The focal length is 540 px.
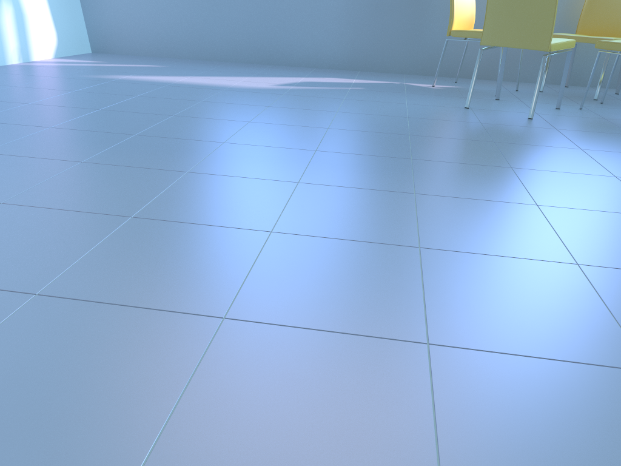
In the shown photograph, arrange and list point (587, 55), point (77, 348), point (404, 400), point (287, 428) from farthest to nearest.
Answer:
point (587, 55) → point (77, 348) → point (404, 400) → point (287, 428)

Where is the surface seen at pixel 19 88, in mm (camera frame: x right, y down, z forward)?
(-1554, -771, 2868)

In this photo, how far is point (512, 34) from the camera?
2743 mm

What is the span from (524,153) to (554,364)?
4.71 ft

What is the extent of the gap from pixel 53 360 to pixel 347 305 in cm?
50

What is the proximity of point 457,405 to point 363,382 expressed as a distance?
0.45 ft

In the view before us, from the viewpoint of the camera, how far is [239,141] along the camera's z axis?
6.78 feet

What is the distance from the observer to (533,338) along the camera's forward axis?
93 cm

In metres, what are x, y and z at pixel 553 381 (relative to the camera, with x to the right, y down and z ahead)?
(0.37, 0.23, 0.83)

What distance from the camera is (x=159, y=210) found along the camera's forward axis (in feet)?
4.53

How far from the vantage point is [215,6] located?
14.0 ft

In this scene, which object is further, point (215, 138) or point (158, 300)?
point (215, 138)

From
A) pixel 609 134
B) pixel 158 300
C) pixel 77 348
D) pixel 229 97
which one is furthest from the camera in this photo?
pixel 229 97

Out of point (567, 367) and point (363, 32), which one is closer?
point (567, 367)

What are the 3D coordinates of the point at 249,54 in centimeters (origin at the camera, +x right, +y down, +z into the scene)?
(-49, -144, 437)

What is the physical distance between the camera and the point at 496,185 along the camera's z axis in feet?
5.64

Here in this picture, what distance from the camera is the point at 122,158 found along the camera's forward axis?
1.79 m

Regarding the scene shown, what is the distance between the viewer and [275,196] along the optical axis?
152cm

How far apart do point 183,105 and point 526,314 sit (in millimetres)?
2108

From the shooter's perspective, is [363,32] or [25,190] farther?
[363,32]

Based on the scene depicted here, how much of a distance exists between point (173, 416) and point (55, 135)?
1.63 m

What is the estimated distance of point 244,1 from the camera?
13.8 feet

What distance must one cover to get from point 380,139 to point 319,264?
1190 millimetres
